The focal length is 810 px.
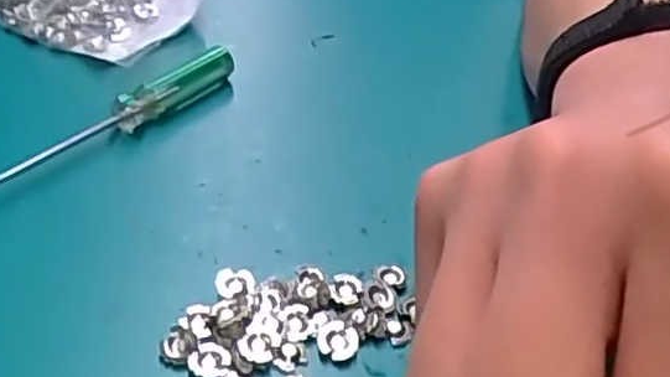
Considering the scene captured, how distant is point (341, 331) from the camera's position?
23.7cm

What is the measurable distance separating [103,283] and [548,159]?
15.4 centimetres

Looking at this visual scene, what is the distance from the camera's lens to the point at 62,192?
0.275 m

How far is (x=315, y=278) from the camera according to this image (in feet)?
0.828

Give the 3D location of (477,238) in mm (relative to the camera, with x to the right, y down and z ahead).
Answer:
(27, 9, 157)

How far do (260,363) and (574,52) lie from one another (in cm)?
13.0

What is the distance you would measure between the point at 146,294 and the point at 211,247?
2.6cm

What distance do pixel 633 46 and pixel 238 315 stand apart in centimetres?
14.0

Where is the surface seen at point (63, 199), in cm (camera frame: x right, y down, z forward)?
(-9.1, 0.3, 27.3)

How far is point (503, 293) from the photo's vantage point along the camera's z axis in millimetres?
147

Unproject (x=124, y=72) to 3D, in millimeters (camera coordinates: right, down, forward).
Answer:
(-88, -48, 332)

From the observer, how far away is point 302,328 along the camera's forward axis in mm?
239

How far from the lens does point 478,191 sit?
0.534 feet

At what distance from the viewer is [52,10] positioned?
1.144 ft

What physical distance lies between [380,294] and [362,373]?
0.027 metres

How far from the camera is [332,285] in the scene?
25.1 centimetres

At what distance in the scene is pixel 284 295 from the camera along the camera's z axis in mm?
246

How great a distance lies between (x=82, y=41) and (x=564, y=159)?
0.252m
